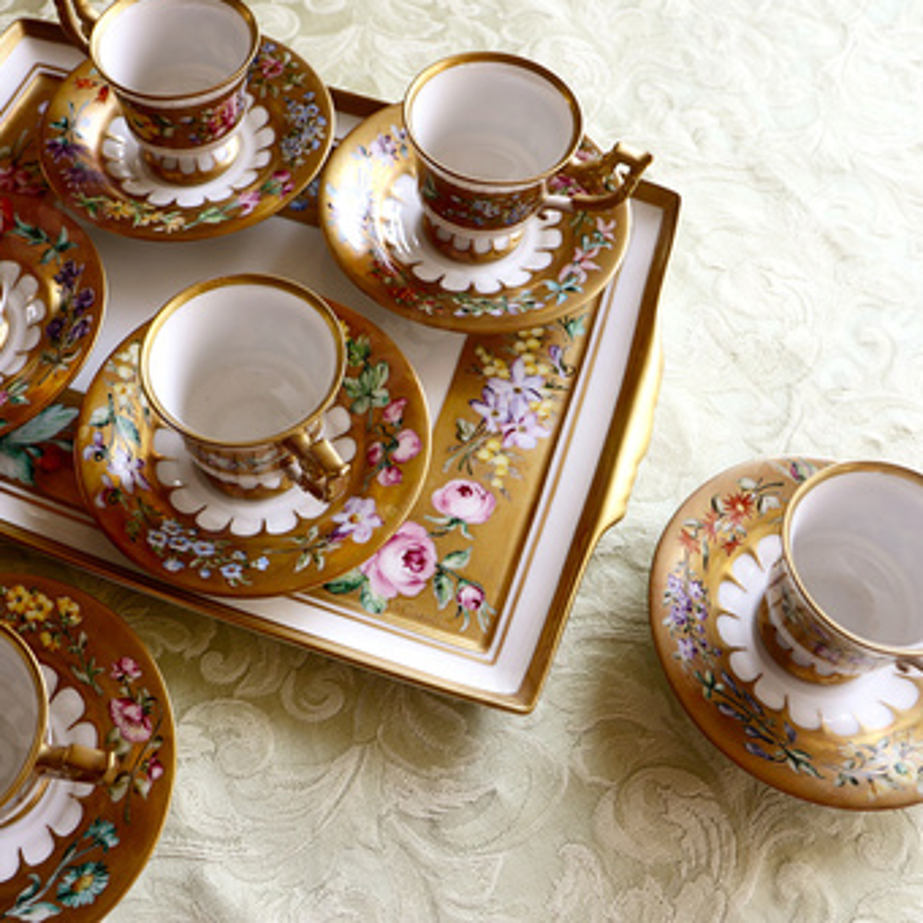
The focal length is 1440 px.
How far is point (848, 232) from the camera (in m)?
0.59
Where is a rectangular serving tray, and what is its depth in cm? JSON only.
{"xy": [438, 362], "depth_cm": 50.9}
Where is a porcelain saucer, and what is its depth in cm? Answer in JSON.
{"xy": [248, 528], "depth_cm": 46.0}
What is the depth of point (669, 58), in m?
0.64
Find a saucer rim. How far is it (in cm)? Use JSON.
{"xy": [734, 728], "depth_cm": 44.0}
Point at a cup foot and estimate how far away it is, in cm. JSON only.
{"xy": [191, 164], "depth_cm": 52.6}
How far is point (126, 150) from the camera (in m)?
0.54
